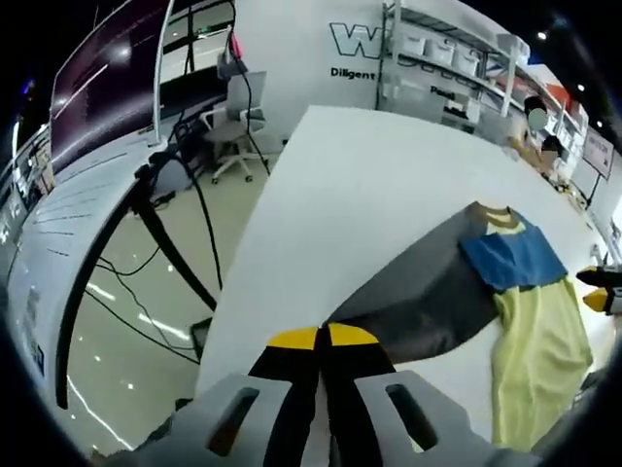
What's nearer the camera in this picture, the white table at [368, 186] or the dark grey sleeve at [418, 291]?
The dark grey sleeve

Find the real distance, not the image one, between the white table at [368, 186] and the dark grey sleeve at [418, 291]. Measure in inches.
7.8 in

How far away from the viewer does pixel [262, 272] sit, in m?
0.209 m

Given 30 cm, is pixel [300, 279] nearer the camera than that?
Yes

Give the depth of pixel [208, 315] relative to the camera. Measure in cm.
94.1 cm

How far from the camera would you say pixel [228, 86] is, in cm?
150.4 cm

